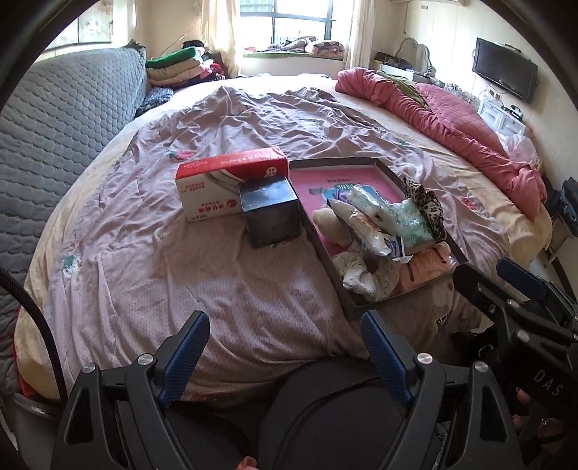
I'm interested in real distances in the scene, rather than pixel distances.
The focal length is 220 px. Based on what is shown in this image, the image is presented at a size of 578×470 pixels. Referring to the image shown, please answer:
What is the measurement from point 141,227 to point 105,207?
144 mm

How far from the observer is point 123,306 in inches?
9.13

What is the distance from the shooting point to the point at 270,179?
1.063ft

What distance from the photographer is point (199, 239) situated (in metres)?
0.322

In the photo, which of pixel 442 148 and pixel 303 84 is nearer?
pixel 442 148

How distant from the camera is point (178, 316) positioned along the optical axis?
23.8 centimetres

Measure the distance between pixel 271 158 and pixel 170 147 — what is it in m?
0.378

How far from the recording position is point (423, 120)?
71.2 centimetres

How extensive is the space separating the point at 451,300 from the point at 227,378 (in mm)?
348

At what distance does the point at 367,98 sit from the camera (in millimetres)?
956

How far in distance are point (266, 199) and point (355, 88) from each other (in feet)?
3.787

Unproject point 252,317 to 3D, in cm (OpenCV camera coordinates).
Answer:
(-3.9, 7.3, 24.3)

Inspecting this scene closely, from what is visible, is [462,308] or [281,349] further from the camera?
[462,308]

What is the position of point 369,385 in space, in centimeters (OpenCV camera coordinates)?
(8.0, 12.8, 17.7)

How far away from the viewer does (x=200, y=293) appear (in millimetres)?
262

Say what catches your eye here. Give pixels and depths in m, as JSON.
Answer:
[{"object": "wrinkled mauve bedspread", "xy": [216, 274], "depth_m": 0.283}]

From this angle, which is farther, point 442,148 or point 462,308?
point 442,148

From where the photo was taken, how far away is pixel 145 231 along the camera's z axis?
32.3cm
